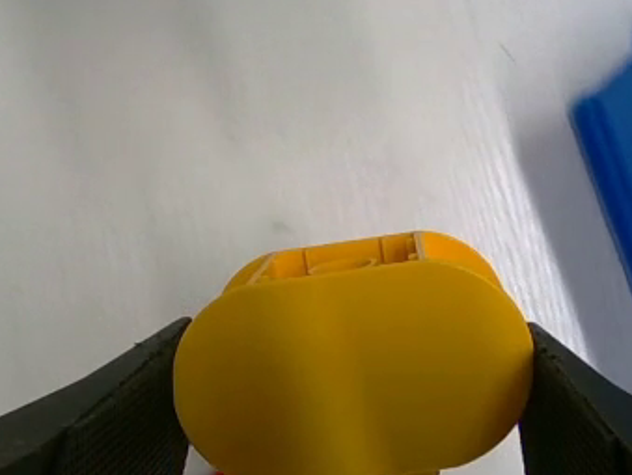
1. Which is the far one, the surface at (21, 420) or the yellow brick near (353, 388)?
The yellow brick near (353, 388) is farther.
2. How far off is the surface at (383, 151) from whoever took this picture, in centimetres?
Somewhere near 29.4 centimetres.
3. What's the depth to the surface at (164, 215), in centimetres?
29.7 centimetres.
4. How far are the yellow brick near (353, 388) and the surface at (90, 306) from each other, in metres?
About 0.198 metres apart.
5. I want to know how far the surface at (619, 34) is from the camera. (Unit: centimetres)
The camera is 29.3 centimetres from the surface at (619, 34).
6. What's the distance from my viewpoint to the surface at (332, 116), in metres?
The surface at (332, 116) sits about 0.297 metres away.
